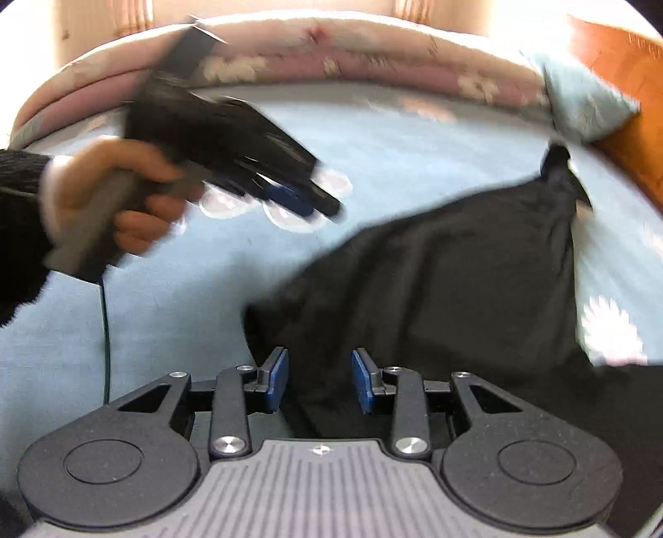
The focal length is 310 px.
camera to the black garment at (435, 290) distance pls
Use meters. Round it. Reply in plain English.
Answer: About 0.23 meters from the camera.
Please compare the blue bedspread at (187, 315) and the pink floral quilt at (332, 54) and say which is nearer to the camera. Reply in plain English.
Answer: It looks like the blue bedspread is nearer.
From where this photo was taken, how far away is pixel (401, 359) (meters)? Round it. Reply in plain English.
Answer: Maybe 0.19 meters.
Pixel (376, 305): more than 0.3 meters from the lens or not?
Answer: Nope
Could you work out the distance between the blue bedspread at (187, 315) and the black garment at (435, 290) (meters)? Round it. Reply in plain English.
Answer: Around 0.19 meters.
Would pixel (93, 350) be more than 0.4 meters from the camera in this shot?
Answer: Nope
